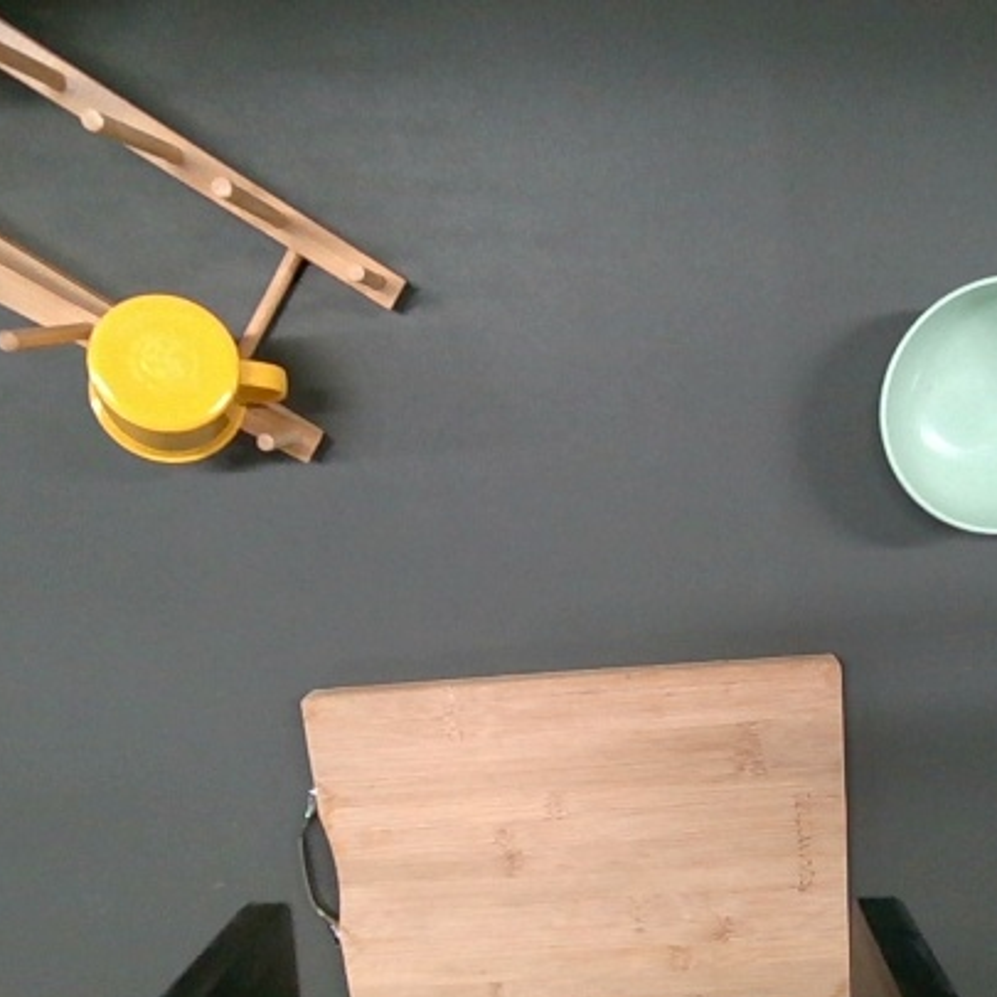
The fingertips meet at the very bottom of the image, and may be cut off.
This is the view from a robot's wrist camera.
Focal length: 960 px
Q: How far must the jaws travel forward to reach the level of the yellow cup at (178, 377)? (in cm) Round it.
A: 30 centimeters
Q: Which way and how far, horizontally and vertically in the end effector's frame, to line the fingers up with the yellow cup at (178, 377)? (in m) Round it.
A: Left by 0.21 meters; up by 0.14 meters
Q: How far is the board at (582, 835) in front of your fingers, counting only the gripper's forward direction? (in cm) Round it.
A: 43 centimeters
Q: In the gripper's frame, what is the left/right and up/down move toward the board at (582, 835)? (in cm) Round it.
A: Left by 3 centimeters; down by 12 centimeters
